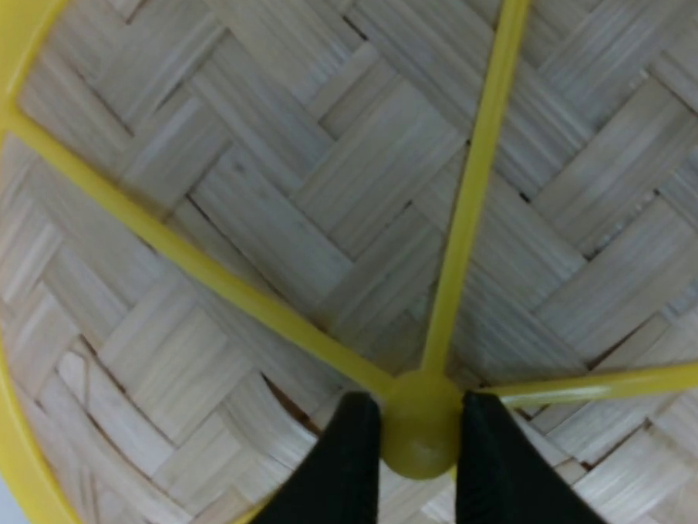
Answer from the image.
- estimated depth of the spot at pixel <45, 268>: 0.150 m
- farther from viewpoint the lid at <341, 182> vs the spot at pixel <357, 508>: the lid at <341, 182>
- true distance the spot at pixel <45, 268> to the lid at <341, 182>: 0.066 m
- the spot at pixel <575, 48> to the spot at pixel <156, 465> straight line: 0.114 m
